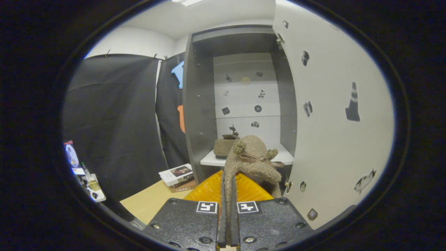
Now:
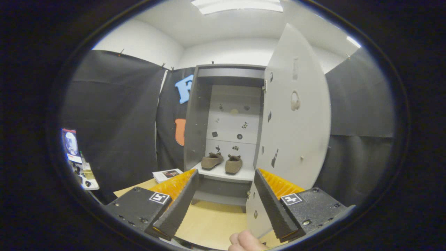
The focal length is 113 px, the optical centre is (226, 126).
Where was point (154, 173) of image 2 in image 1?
[160, 173]
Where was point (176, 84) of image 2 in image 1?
[172, 70]
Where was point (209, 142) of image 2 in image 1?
[220, 122]
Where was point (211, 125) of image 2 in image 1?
[219, 100]
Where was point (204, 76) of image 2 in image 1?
[200, 40]
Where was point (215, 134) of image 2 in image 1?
[226, 111]
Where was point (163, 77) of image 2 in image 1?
[157, 67]
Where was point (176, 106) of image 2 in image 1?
[176, 92]
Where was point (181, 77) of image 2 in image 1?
[176, 62]
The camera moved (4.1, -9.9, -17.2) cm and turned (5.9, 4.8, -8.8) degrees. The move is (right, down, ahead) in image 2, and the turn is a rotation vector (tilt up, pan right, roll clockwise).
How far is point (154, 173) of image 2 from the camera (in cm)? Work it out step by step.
Same point in image 1: (160, 173)
Lens distortion: too large to triangulate
Estimated depth ≈ 71.0 cm
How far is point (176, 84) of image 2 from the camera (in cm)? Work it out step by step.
Same point in image 1: (172, 70)
Lens distortion: too large to triangulate
Estimated depth ≈ 118.0 cm
